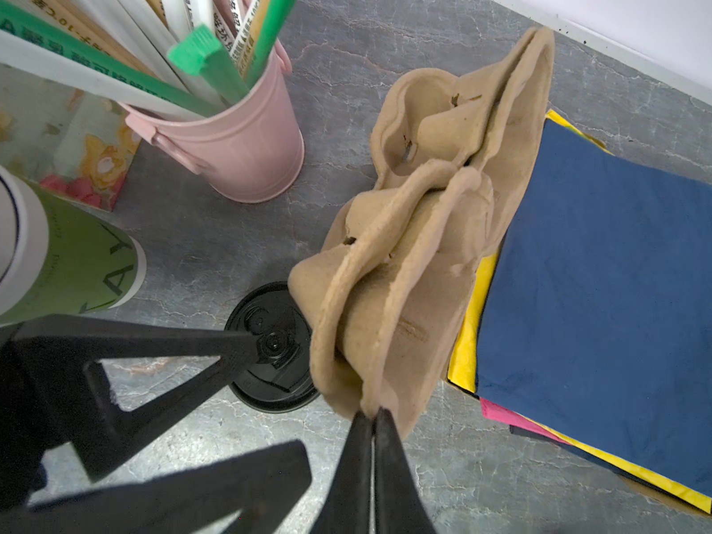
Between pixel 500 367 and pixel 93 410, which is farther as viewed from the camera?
pixel 500 367

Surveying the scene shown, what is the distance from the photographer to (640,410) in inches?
8.02

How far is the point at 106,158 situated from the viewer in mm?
247

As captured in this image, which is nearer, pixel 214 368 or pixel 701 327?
pixel 214 368

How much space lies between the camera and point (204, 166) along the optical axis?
0.660 feet

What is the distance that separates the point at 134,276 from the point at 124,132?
0.372 ft

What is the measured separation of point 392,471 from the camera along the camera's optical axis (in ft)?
0.225

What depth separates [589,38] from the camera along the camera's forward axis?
302 millimetres

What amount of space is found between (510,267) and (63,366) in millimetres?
242

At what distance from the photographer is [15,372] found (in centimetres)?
10.9

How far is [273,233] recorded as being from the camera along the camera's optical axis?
10.47 inches

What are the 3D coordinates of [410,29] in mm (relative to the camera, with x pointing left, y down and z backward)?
(-56, -225, -294)

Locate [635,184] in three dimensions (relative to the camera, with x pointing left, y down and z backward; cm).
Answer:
(-21.2, -5.8, -21.5)

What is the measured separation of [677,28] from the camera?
0.923 ft

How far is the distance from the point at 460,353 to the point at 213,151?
19.5 cm

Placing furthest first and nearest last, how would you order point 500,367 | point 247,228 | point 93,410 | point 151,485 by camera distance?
point 247,228 > point 500,367 > point 93,410 > point 151,485

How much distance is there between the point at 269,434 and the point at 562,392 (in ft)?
0.720
